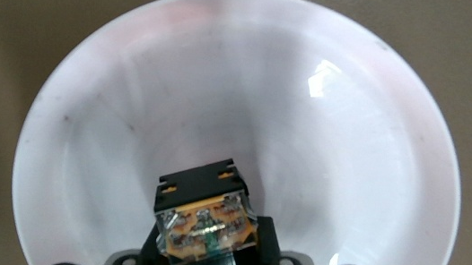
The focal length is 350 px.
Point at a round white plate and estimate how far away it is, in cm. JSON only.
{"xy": [267, 81], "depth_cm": 14.3}
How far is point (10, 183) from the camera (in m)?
0.164
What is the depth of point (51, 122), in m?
0.143
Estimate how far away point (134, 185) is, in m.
0.157
